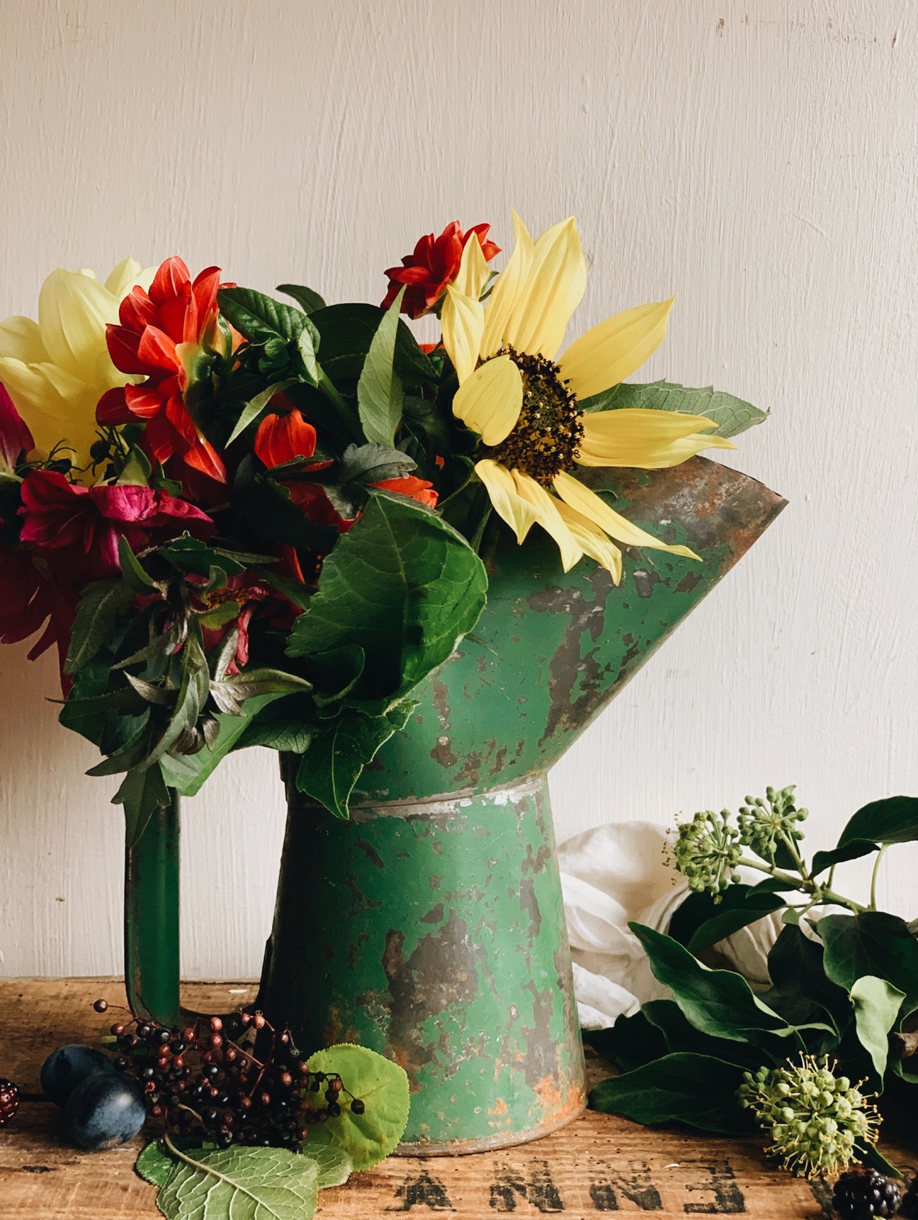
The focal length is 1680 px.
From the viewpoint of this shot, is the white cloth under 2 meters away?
Yes.

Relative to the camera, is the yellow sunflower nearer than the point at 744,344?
Yes.

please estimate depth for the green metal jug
~0.649 meters.

